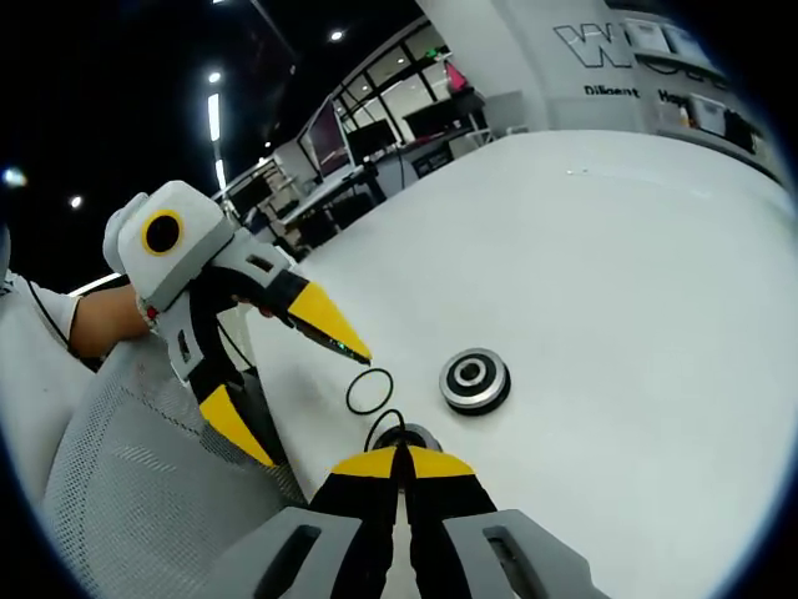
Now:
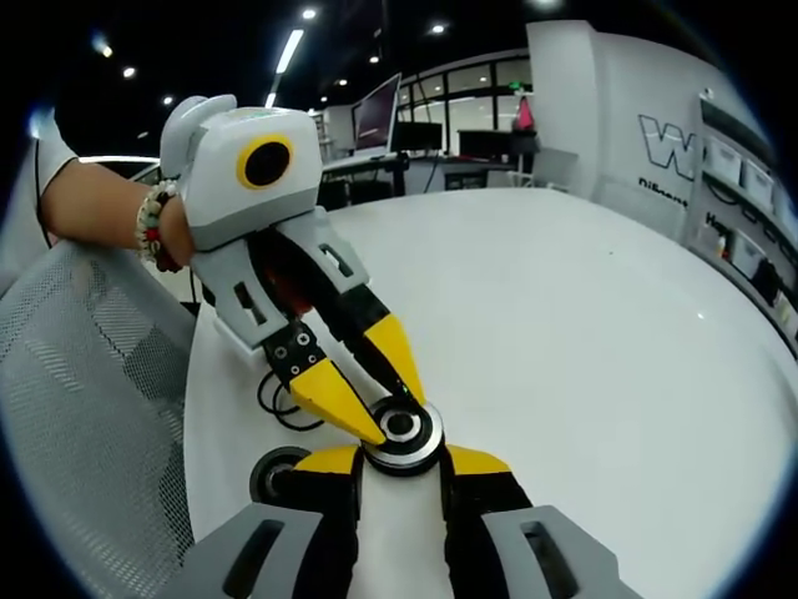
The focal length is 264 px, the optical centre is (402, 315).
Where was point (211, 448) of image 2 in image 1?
[320, 465]
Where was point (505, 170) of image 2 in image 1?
[463, 134]
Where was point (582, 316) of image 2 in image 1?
[577, 235]
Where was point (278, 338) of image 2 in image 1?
moved
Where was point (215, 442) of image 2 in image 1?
[321, 459]
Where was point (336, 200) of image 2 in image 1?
[324, 230]
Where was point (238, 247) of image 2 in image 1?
moved
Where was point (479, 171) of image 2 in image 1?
[440, 146]
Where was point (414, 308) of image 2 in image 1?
[438, 287]
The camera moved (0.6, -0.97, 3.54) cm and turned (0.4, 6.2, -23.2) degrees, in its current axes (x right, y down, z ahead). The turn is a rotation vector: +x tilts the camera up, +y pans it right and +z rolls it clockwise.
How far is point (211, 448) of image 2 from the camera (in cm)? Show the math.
Same point in image 1: (320, 465)
Lens distortion: too large to triangulate
Depth ≈ 12.0 cm
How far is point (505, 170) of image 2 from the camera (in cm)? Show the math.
Same point in image 1: (463, 134)
Lens distortion: too large to triangulate
Depth ≈ 198.2 cm
